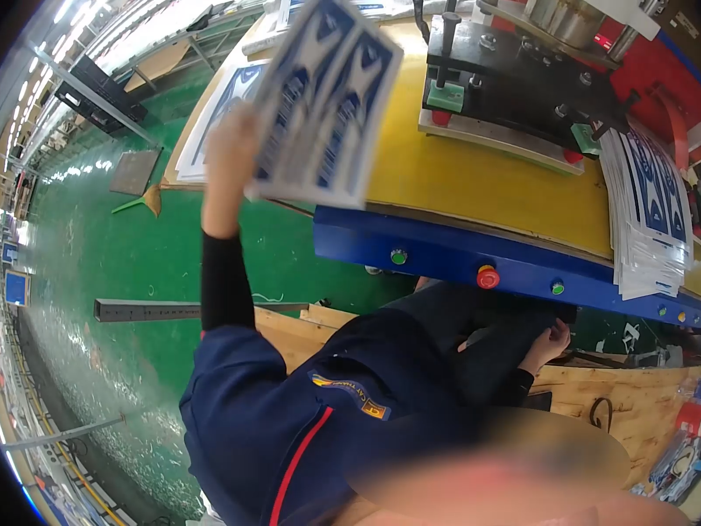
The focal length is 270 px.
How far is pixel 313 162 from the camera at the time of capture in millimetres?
391

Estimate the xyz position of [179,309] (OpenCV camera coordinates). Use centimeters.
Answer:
(-34.1, 8.9, 45.1)

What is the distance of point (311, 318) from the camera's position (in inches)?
49.06

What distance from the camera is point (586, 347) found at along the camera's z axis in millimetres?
1129

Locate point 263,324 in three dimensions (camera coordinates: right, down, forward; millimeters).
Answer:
(-237, 164, 693)

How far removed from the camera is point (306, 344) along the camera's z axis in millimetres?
677

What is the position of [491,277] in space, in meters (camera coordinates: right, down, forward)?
(0.233, 0.023, 0.402)

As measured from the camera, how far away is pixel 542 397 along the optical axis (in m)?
0.527

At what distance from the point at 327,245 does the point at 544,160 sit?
0.404 metres

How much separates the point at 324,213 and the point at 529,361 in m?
0.502

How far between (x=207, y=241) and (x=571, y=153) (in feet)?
1.811

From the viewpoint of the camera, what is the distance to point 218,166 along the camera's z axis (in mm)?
252

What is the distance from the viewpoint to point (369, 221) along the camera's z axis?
0.437 meters

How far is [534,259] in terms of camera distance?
0.384 m

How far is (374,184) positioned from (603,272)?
1.560 feet

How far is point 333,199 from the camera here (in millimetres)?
415

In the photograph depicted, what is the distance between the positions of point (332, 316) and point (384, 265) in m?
0.800

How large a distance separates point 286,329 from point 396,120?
1.815 ft
